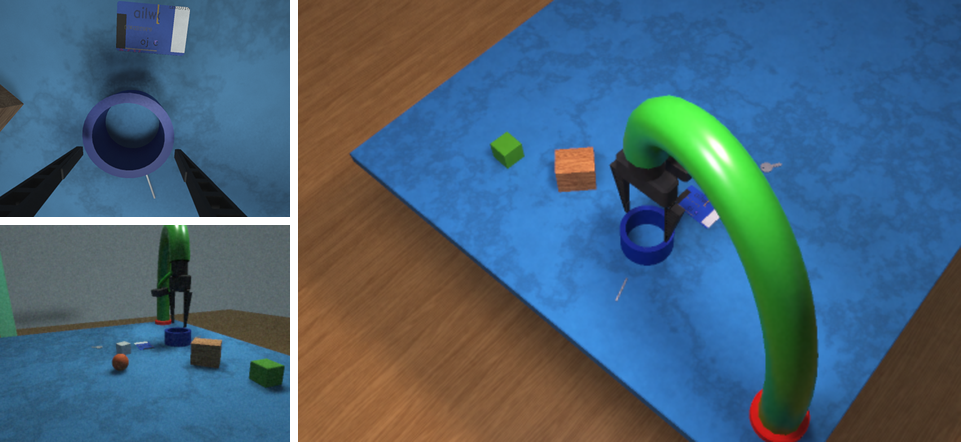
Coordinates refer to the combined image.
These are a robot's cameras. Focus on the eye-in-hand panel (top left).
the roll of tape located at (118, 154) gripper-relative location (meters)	left 0.019 / down 0.030 / forward 0.043
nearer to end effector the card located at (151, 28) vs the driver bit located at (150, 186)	driver bit
